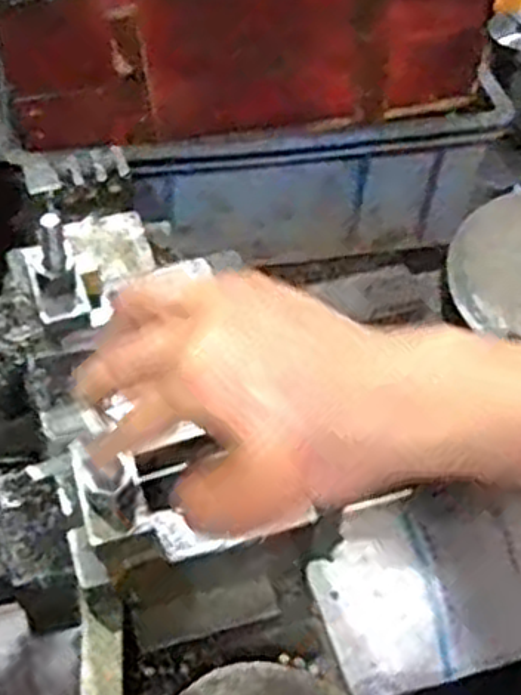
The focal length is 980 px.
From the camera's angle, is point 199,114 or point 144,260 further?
point 199,114

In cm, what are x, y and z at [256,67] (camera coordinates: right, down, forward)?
(-0.2, -20.2, 68.6)

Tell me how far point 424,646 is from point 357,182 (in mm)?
349

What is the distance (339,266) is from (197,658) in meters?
0.428

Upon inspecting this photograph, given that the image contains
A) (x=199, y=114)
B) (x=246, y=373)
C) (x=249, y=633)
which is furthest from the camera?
(x=199, y=114)

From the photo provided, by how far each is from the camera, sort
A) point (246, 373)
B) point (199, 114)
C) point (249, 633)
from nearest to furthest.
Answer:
1. point (246, 373)
2. point (249, 633)
3. point (199, 114)

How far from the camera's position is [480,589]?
24.91 inches

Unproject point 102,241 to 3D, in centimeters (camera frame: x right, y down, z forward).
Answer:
(-10.2, -6.9, 62.7)

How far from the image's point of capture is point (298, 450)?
0.323m

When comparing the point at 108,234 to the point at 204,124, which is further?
the point at 204,124

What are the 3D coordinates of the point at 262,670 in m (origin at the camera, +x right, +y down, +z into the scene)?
(0.001, 0.141, 0.448)

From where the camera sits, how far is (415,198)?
80.2 centimetres

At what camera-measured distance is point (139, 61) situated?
667 mm

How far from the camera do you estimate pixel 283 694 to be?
0.442 metres

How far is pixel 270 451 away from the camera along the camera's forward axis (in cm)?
32.3

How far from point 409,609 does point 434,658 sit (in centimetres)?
3.2

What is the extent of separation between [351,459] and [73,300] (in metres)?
0.215

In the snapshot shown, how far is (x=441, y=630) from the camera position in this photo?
63.2 cm

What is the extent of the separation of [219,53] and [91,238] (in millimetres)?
166

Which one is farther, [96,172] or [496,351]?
[96,172]

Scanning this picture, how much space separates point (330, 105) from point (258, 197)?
95mm

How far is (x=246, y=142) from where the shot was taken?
0.732 metres

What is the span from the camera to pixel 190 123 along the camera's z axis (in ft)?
2.328
